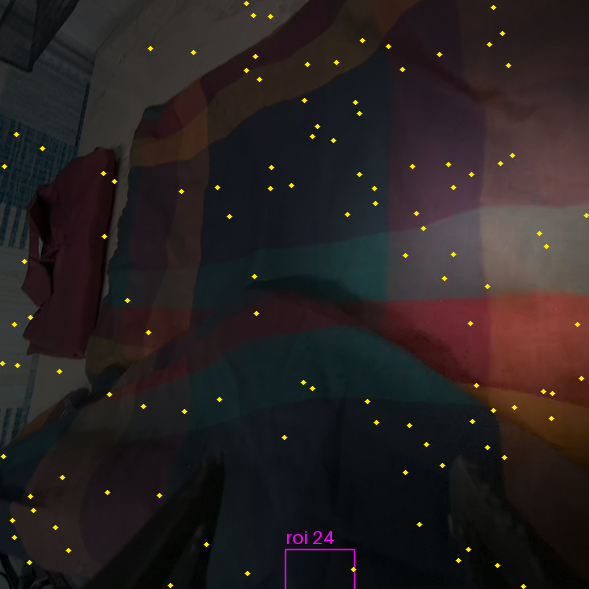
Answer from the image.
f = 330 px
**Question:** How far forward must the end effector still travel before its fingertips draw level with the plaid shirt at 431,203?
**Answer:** 9.7 cm

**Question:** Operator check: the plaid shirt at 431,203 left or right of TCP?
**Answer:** right

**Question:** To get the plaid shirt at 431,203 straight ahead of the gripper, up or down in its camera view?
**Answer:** up

